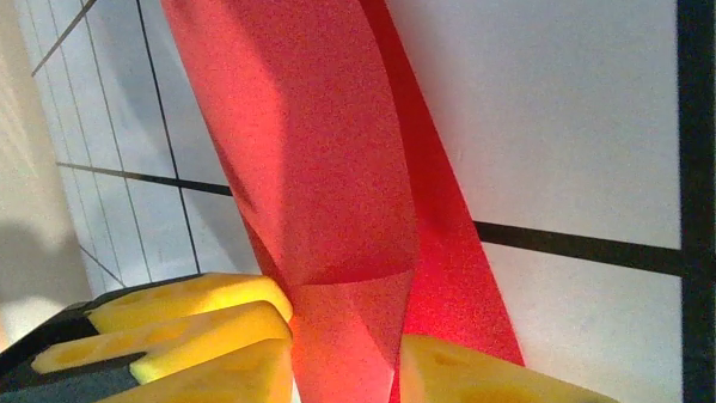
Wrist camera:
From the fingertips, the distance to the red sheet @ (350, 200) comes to 3.8 centimeters.
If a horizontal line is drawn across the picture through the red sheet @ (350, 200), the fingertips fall below it.
